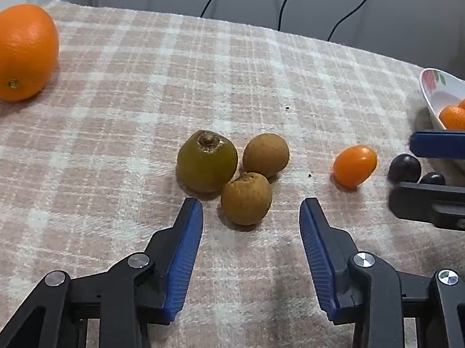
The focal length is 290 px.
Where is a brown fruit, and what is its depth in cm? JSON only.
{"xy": [266, 155], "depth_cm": 15.9}
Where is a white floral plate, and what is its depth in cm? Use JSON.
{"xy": [444, 89], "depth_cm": 28.6}
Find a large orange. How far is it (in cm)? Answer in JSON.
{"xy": [18, 49], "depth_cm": 13.0}
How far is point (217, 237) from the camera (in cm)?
13.6
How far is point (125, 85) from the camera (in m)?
0.19
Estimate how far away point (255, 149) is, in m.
0.16
